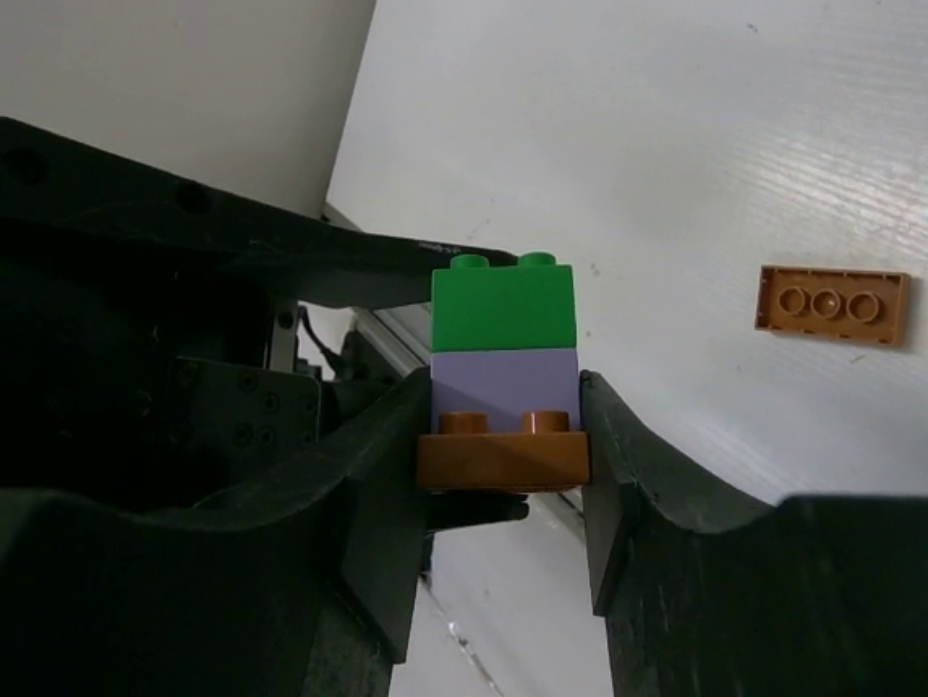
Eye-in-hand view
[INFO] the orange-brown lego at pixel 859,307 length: 63mm
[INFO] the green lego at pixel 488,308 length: 31mm
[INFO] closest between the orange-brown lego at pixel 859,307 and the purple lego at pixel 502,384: the purple lego
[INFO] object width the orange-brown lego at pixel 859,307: 30mm
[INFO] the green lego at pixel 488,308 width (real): 19mm
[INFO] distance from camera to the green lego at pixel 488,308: 141mm
